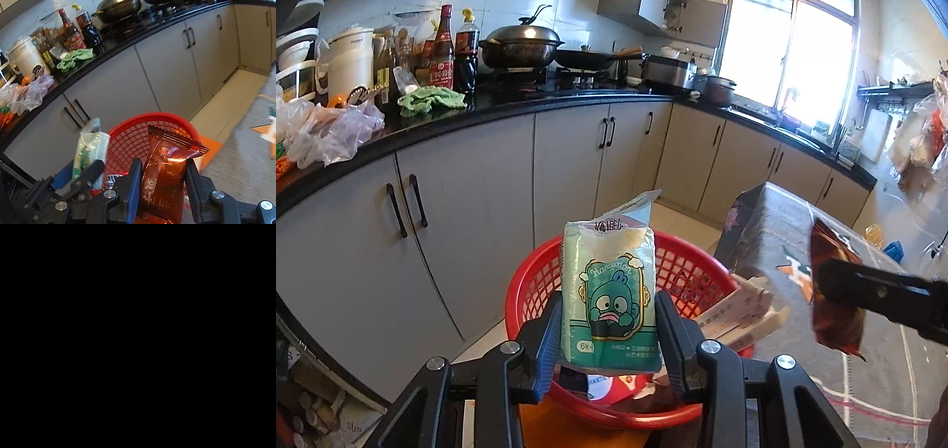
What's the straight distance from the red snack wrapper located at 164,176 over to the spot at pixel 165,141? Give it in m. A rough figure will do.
Around 0.03 m.

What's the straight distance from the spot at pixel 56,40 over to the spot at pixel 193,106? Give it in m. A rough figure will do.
Around 1.05 m.

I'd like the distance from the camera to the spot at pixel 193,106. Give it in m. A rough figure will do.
Around 1.19 m.

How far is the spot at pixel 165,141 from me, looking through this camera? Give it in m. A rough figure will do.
Around 0.12 m.

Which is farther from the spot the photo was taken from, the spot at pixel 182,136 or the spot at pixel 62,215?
The spot at pixel 182,136.

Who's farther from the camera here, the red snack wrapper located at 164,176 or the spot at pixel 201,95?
The spot at pixel 201,95.

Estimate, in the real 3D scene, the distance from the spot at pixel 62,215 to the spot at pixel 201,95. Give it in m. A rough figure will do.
Around 1.27 m.

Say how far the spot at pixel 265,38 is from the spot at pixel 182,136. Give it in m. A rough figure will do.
Around 1.57 m.

